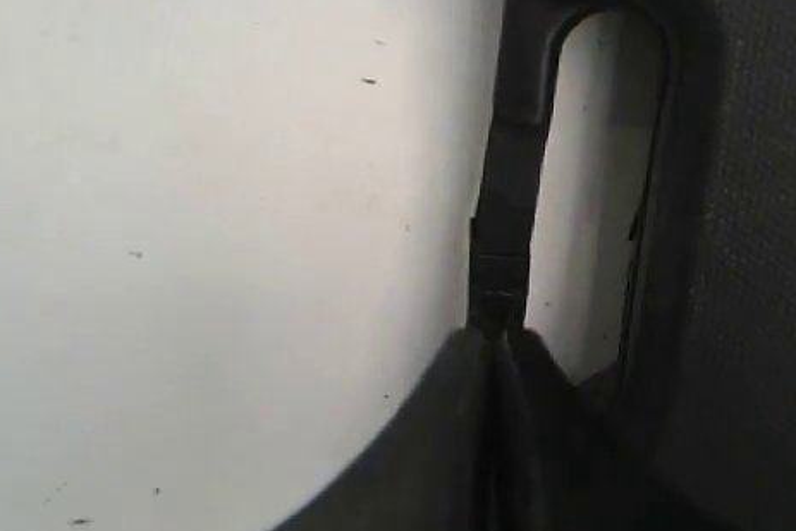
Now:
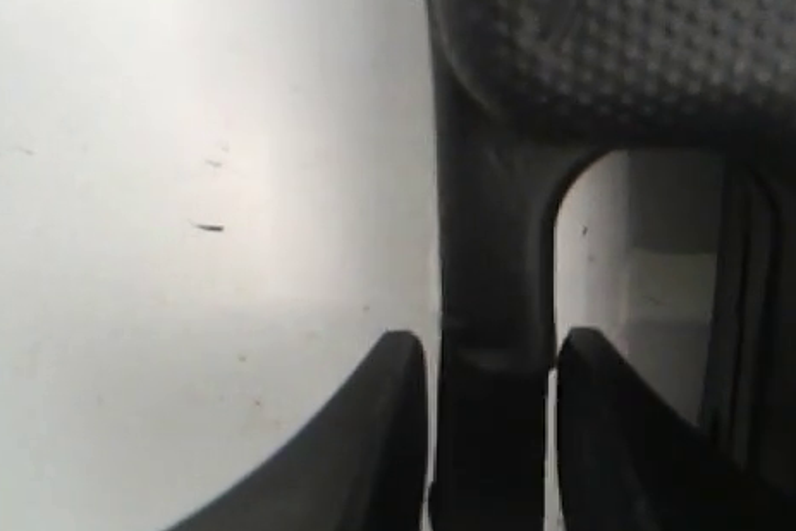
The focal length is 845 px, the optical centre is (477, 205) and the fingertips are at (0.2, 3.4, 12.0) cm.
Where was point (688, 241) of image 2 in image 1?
[640, 116]
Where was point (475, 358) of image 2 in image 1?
[504, 111]
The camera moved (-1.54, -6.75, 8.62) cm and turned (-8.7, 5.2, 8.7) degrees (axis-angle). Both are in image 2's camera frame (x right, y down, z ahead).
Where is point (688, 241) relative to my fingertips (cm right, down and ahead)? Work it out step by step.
In image 1: (640, 116)
Lens distortion: small
Corrected for the turn = (640, 116) rotated by (8.7, -5.2, -8.7) degrees = (540, -33)
Parallax in y = -33 - 241 = -274 px
Pixels from centre = -33 - 205 = -238 px
Depth = (focal length * move down - pixels from centre * move ahead) / parallax = (845 * (-6.75) - (-238) * 8.62) / (-274) = (-5703.75 - (-2051.56)) / (-274) = -3652.19 / (-274) = 13.3 cm
Right of the camera = (x - centre x) * depth / focal length = (688 - 477) * 13.3 / 845 = 3.3 cm
Down from the camera = (y - centre y) * depth / focal length = (241 - 205) * 13.3 / 845 = 0.6 cm
Offset = (right, down, depth) - fingertips = (3.3, 0.6, 13.3) - (0.2, 3.4, 12.0) = (3.1, -2.8, 1.3) cm
Between the fingers? no
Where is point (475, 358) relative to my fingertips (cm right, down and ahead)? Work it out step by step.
In image 1: (504, 111)
Lens distortion: small
Corrected for the turn = (504, 111) rotated by (8.7, -5.2, -8.7) degrees = (402, -19)
Parallax in y = -19 - 358 = -377 px
Pixels from centre = -19 - 205 = -224 px
Depth = (focal length * move down - pixels from centre * move ahead) / parallax = (845 * (-6.75) - (-224) * 8.62) / (-377) = (-5703.75 - (-1930.88)) / (-377) = -3772.87 / (-377) = 10.0 cm
Right of the camera = (x - centre x) * depth / focal length = (475 - 477) * 10.0 / 845 = 0.0 cm
Down from the camera = (y - centre y) * depth / focal length = (358 - 205) * 10.0 / 845 = 1.8 cm
Offset = (right, down, depth) - fingertips = (0.0, 1.8, 10.0) - (0.2, 3.4, 12.0) = (-0.2, -1.6, -2.0) cm
Between the fingers? no
